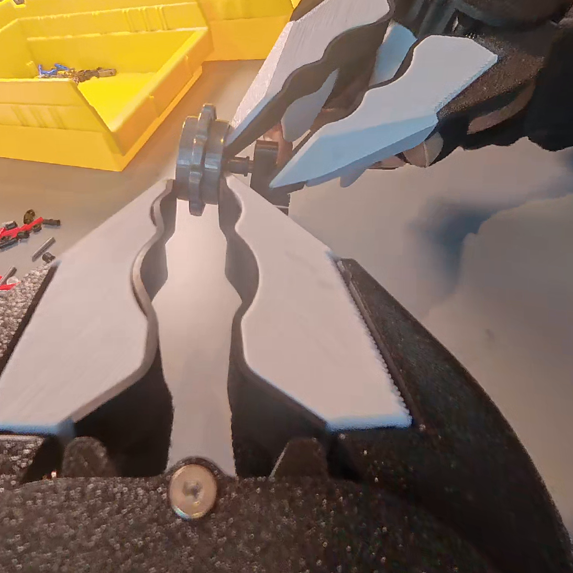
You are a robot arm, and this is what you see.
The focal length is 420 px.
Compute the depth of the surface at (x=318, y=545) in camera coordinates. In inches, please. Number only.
2.1

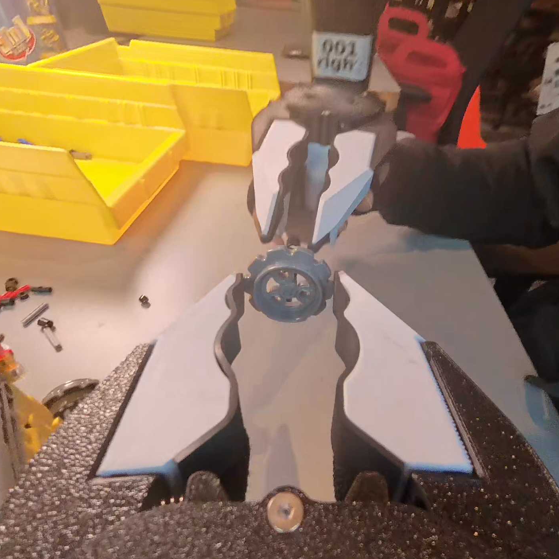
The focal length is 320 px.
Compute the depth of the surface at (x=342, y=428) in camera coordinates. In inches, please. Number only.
2.8

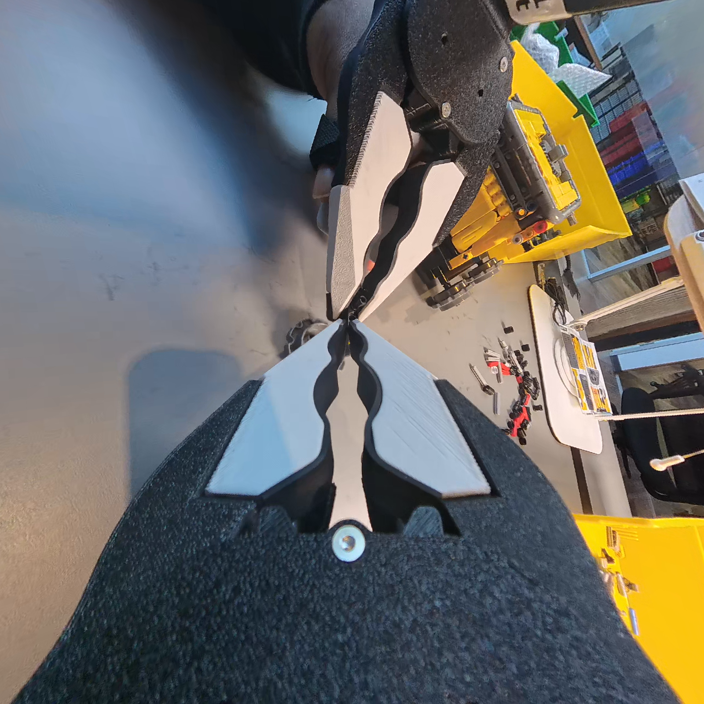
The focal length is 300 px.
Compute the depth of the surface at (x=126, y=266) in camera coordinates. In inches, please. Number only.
5.4

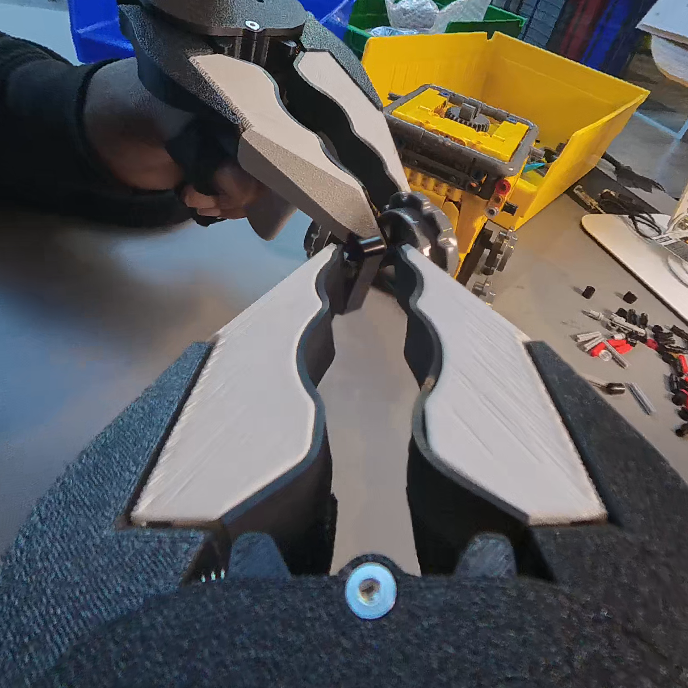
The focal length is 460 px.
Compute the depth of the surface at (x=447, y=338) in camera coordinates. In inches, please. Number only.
3.7

